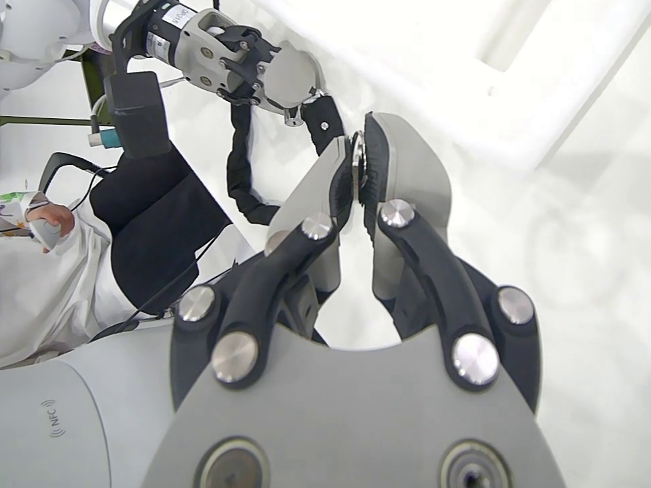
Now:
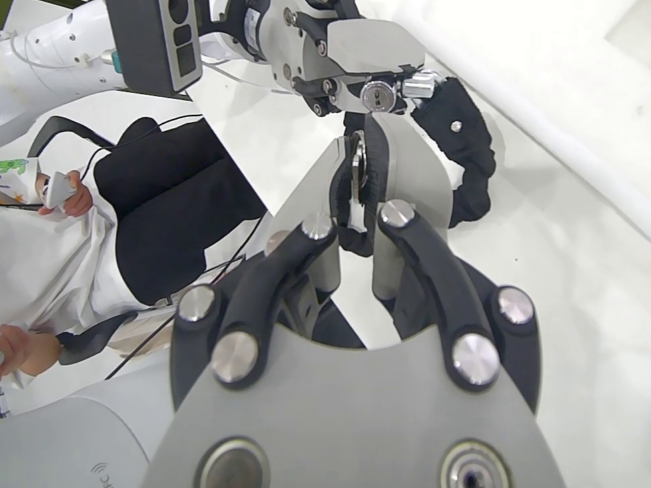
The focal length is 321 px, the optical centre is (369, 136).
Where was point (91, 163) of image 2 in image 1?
[89, 190]
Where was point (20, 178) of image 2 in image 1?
[20, 206]
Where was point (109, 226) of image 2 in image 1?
[105, 243]
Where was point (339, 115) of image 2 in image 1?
hidden
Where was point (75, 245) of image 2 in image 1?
[73, 263]
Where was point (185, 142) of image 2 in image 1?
[163, 161]
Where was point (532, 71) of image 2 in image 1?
[344, 13]
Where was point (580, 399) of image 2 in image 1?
hidden
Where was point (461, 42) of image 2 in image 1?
[297, 5]
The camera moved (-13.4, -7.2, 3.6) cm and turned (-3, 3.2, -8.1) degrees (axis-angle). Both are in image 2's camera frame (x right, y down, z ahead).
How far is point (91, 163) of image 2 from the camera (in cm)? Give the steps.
Same point in image 1: (89, 190)
Lens distortion: too large to triangulate
Depth by eye ≈ 79.1 cm
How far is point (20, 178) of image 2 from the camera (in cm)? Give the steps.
Same point in image 1: (20, 206)
Lens distortion: too large to triangulate
Depth by eye ≈ 62.5 cm
